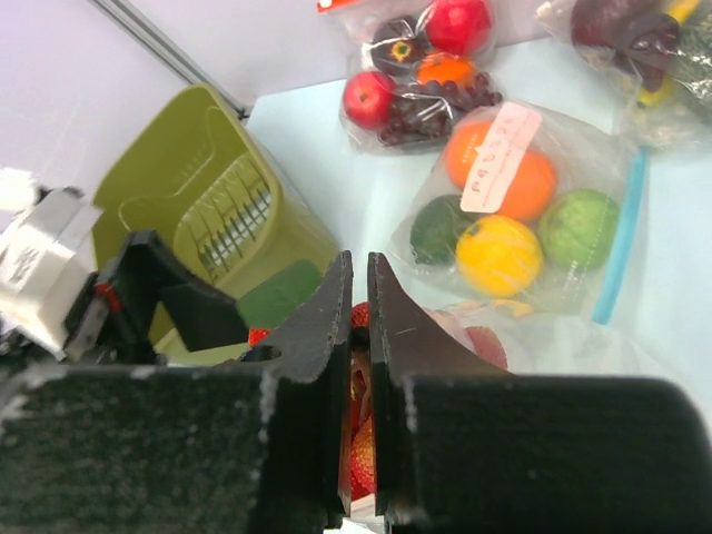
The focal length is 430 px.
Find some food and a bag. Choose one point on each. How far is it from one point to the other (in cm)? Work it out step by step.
Food: pixel (497, 253), depth ≈ 37.9 cm
Bag: pixel (523, 216), depth ≈ 38.4 cm
Difference in the image plane ≈ 4.0 cm
Depth difference = 38.4 − 37.9 = 0.5 cm
Total distance = √(difference in the image plane² + depth difference²) = √(4.0² + 0.5²) = 4.0 cm
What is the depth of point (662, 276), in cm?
38.5
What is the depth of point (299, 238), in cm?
46.6
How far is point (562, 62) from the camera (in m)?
0.519
